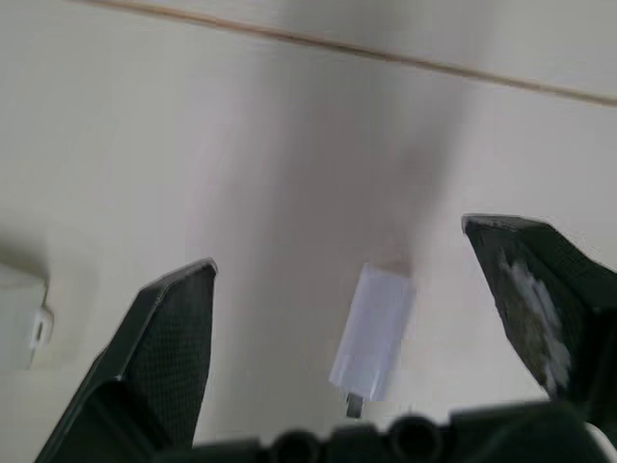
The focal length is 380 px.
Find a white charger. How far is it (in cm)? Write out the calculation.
Location: (373, 333)
Edges: (349, 416), (394, 267)
Span in pixels = sqrt((394 - 349)**2 + (416 - 267)**2) = 156 px
Actual span ~ 6.2 cm
Depth = focal length * actual span / span in pixels = 380 * 6.2 / 156 = 15.1 cm
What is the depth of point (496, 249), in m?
0.083
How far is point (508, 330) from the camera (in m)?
0.082
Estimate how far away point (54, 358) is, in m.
0.184
